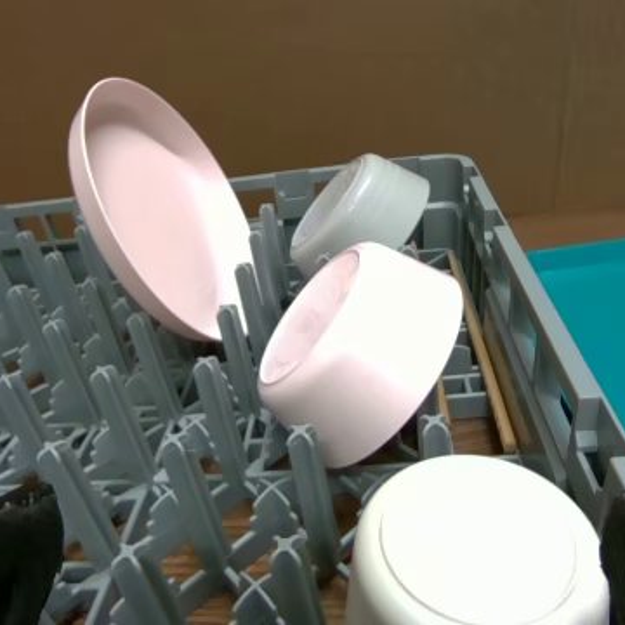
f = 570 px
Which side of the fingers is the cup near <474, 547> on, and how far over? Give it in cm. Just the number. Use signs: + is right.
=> +3.1
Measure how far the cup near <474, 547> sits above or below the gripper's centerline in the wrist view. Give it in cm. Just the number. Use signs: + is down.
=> +2.7
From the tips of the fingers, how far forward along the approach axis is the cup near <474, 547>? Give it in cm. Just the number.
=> 1.7
